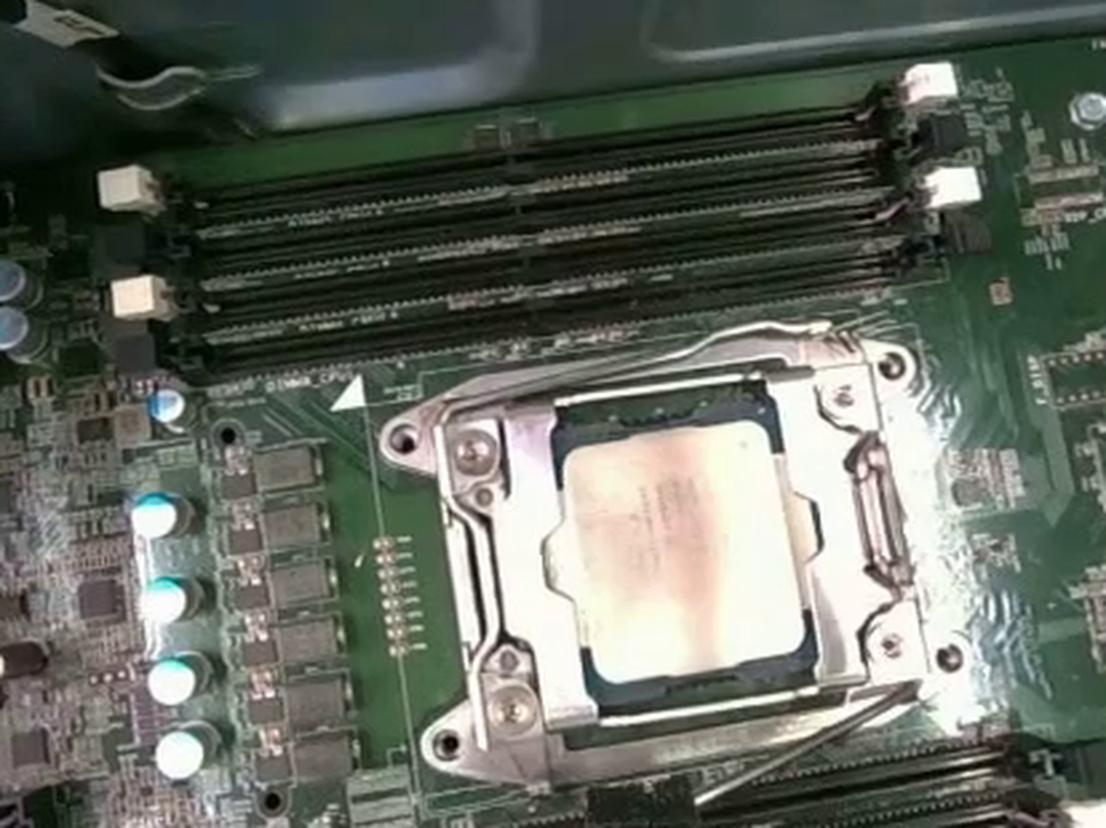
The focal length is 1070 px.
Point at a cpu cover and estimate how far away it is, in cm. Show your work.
Pixel: (500, 580)
Edges: (452, 583), (905, 523)
Apparent size = √((905 - 452)² + (583 - 523)²) = 457 px
Actual size ≈ 8.4 cm
Depth = focal length · actual size / apparent size = 1070 · 8.4 / 457 = 19.7 cm
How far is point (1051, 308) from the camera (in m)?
0.209
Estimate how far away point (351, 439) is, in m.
0.196
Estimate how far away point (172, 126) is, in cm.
19.7
